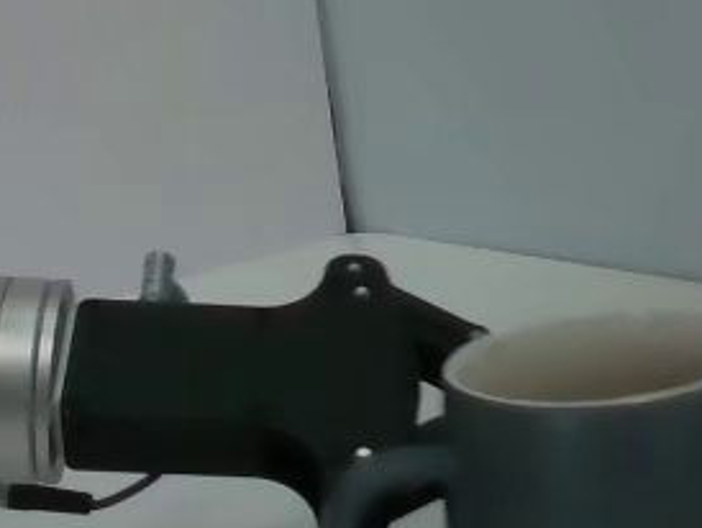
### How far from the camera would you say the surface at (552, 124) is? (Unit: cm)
approx. 82.6 cm

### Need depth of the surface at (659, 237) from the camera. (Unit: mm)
approx. 776 mm

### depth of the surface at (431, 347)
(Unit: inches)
approx. 17.2 in

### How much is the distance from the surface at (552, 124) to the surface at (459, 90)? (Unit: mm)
approx. 80 mm

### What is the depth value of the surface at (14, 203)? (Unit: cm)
approx. 89.5 cm

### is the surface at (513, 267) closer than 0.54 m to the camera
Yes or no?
no

